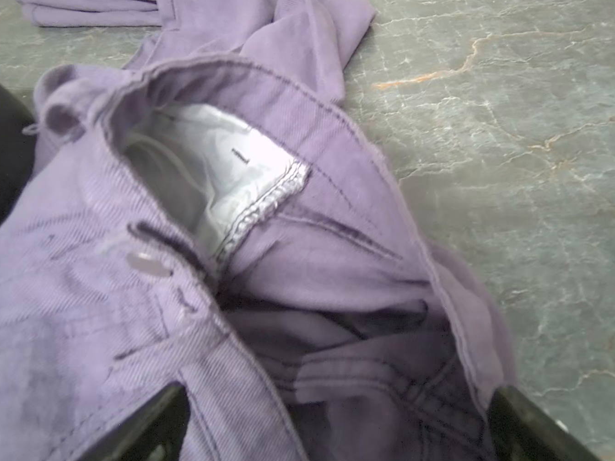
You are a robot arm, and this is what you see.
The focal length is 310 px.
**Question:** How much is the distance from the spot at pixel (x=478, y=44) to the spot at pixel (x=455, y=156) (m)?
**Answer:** approx 0.126 meters

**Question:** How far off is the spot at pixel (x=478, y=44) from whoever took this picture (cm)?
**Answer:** Looks like 25.2 centimeters.

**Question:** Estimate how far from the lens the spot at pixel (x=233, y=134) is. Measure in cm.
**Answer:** The camera is 15.4 centimeters from the spot at pixel (x=233, y=134).

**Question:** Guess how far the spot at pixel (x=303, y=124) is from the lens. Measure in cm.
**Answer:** Roughly 14.5 centimeters from the viewpoint.

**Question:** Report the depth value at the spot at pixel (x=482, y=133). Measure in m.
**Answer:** About 0.207 meters.

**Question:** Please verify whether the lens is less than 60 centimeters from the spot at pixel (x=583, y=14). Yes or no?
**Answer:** yes

